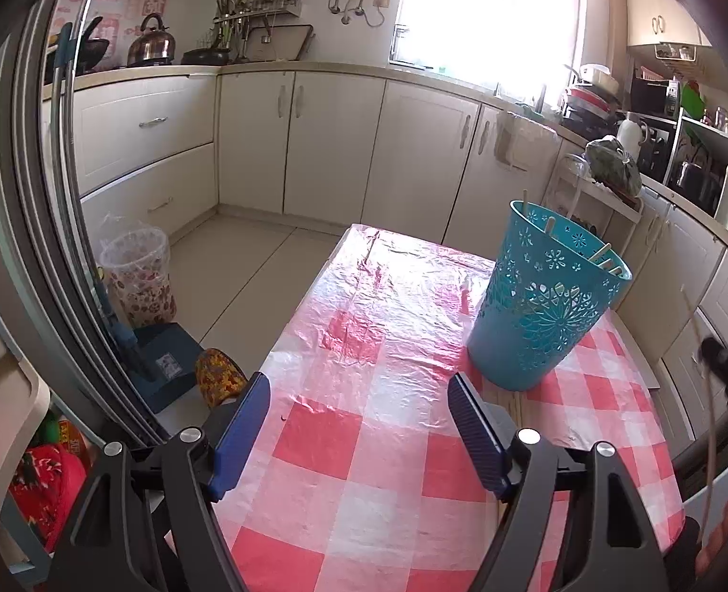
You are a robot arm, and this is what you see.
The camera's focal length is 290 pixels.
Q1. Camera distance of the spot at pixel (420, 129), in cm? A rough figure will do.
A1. 98 cm.

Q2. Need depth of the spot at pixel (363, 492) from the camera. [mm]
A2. 167 mm.

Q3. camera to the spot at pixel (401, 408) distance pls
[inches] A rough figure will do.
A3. 9 in.

